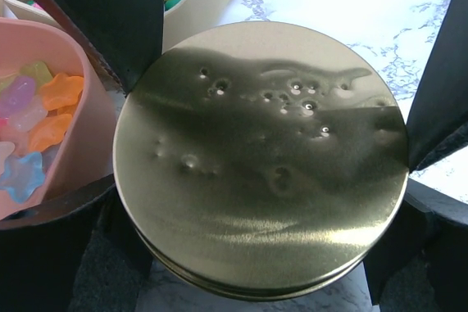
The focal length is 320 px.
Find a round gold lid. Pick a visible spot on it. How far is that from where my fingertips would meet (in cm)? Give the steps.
Where the fingertips would meet: pixel (257, 156), depth ≈ 14.9 cm
Round gold lid: pixel (261, 142), depth ≈ 8.6 cm
Forward = object depth - fingertip depth = 8.6 - 14.9 = -6.3 cm
Right of the fingertips ≈ 0.2 cm
Down from the fingertips ≈ -1.2 cm
Distance = sqrt(forward^2 + right^2 + down^2) = sqrt((-6.3)^2 + 0.2^2 + (-1.2)^2) = 6.4 cm
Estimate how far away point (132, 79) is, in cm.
9.3
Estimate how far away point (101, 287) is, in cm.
8.4
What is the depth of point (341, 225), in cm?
7.6
